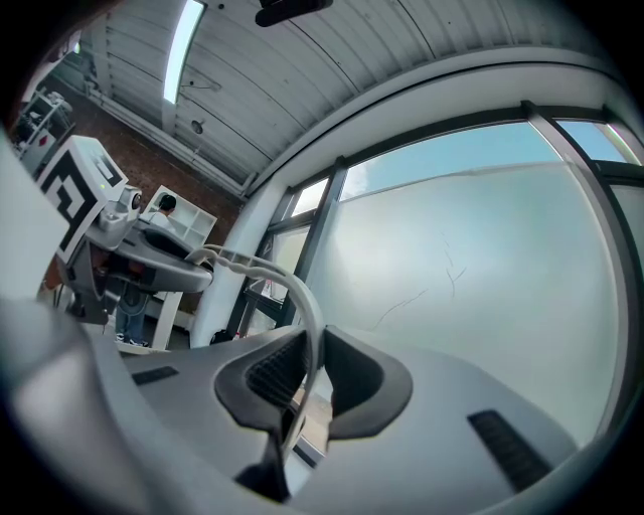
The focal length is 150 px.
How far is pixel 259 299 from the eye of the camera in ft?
4.00

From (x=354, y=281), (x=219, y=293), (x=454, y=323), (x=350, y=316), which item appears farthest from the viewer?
(x=219, y=293)

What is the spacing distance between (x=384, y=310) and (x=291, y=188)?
1936mm

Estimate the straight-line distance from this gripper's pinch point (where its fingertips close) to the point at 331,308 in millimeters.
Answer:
744

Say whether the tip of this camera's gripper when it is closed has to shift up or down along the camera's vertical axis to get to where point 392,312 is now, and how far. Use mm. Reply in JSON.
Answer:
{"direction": "down", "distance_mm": 197}

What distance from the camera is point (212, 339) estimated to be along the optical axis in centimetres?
122.4

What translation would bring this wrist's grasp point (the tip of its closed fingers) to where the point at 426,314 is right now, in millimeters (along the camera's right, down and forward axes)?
(410, 182, 388)

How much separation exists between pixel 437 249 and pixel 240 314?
1743 mm

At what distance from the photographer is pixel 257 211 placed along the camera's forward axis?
1683 millimetres

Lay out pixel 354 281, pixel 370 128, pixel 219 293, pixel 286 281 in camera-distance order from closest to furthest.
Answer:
pixel 286 281
pixel 354 281
pixel 370 128
pixel 219 293

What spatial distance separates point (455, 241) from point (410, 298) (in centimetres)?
31.1

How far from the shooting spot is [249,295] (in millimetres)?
1389

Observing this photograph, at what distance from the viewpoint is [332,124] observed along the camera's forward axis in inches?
44.88

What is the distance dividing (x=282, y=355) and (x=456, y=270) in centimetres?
68.4

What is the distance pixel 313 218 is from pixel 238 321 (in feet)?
4.26

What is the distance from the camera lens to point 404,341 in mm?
502

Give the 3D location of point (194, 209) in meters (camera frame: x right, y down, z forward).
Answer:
(-1.818, -0.627, 1.766)

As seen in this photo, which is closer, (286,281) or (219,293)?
(286,281)

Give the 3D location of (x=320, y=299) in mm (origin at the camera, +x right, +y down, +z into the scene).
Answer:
(-6, 276, 889)

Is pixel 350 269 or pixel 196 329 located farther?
pixel 196 329

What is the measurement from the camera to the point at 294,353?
0.08 m

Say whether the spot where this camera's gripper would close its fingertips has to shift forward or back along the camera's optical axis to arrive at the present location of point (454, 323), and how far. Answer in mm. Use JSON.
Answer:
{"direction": "forward", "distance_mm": 305}

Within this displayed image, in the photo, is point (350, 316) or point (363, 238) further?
point (363, 238)

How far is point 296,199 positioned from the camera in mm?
1897

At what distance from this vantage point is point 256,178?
2304 millimetres

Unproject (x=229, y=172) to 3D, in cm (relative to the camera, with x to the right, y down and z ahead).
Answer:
(-162.7, -144.0, 227.9)

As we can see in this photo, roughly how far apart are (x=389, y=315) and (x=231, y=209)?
2811mm
